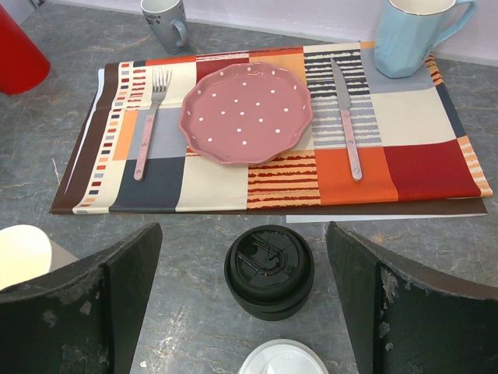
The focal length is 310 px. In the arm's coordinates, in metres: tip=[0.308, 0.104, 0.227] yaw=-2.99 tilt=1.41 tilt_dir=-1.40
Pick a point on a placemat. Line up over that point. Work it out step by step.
Placemat: at (417, 156)
Spot straight below the gripper: (264, 294)
Gap right in the image: about 0.202 m
Gap up in the image: about 0.179 m
Image right, in the arm's axes = (cos(yaw), sin(yaw)) = (cos(-2.99), sin(-2.99)) = (-0.989, -0.151)
Image up, in the arm's axes = (-sin(yaw), cos(yaw)) = (0.151, -0.989)
Move = gap right * image right + gap up * image up = 0.202 * (-0.989, -0.151) + 0.179 * (0.151, -0.989) = (-0.173, -0.208) m
New position = tip + move = (0.308, 0.104) + (-0.173, -0.208) = (0.135, -0.104) m
Distance to move = sqrt((-0.173)^2 + (-0.208)^2) = 0.271 m
Lined up to begin with (within 0.02 m)? 0.271 >= 0.02, so no
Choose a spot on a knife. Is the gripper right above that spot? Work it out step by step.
Knife: at (341, 89)
Spot straight below the gripper: (264, 294)
Gap right in the image: about 0.125 m
Gap up in the image: about 0.312 m
Image right, in the arm's axes = (cos(yaw), sin(yaw)) = (cos(-2.99), sin(-2.99)) = (-0.989, -0.151)
Image up, in the arm's axes = (-sin(yaw), cos(yaw)) = (0.151, -0.989)
Move = gap right * image right + gap up * image up = 0.125 * (-0.989, -0.151) + 0.312 * (0.151, -0.989) = (-0.077, -0.327) m
New position = tip + move = (0.308, 0.104) + (-0.077, -0.327) = (0.231, -0.223) m
Distance to move = sqrt((-0.077)^2 + (-0.327)^2) = 0.336 m
Lined up (within 0.02 m)? 0.336 >= 0.02, so no
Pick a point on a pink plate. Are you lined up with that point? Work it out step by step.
Pink plate: at (247, 112)
Spot straight below the gripper: (264, 294)
Gap right in the image: about -0.019 m
Gap up in the image: about 0.275 m
Image right, in the arm's axes = (cos(yaw), sin(yaw)) = (cos(-2.99), sin(-2.99)) = (-0.989, -0.151)
Image up, in the arm's axes = (-sin(yaw), cos(yaw)) = (0.151, -0.989)
Move = gap right * image right + gap up * image up = -0.019 * (-0.989, -0.151) + 0.275 * (0.151, -0.989) = (0.060, -0.269) m
New position = tip + move = (0.308, 0.104) + (0.060, -0.269) = (0.368, -0.165) m
Distance to move = sqrt(0.060^2 + (-0.269)^2) = 0.276 m
Lined up (within 0.02 m)? 0.276 >= 0.02, so no
